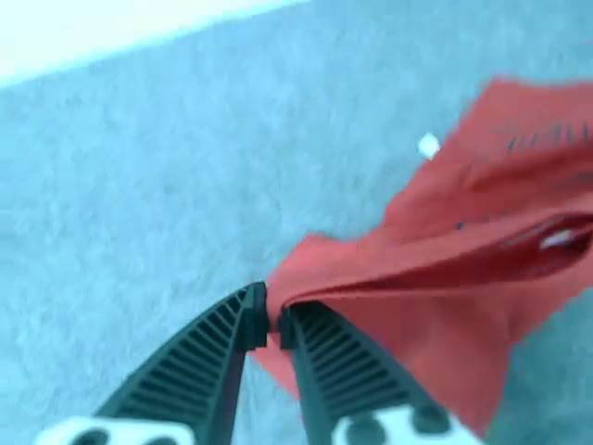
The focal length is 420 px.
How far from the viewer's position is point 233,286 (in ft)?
1.167

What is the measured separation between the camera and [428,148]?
0.360 meters

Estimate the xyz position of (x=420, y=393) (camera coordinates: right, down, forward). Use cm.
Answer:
(2.5, 3.3, 8.2)

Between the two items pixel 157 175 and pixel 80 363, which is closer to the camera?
pixel 80 363

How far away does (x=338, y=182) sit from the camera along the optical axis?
1.207 feet

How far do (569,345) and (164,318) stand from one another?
0.309 m

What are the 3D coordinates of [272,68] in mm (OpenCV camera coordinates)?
(-22, -157, 424)

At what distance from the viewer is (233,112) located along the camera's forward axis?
0.417m

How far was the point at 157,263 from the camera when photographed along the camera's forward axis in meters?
0.380

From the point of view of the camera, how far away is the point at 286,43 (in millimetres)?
431

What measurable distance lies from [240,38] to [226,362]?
421 mm

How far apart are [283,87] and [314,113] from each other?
4.5 centimetres

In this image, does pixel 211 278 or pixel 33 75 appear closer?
pixel 211 278

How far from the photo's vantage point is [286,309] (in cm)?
12.0

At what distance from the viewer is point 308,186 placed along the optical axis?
373 millimetres

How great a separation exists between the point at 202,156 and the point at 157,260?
0.354 feet

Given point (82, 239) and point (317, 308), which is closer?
point (317, 308)
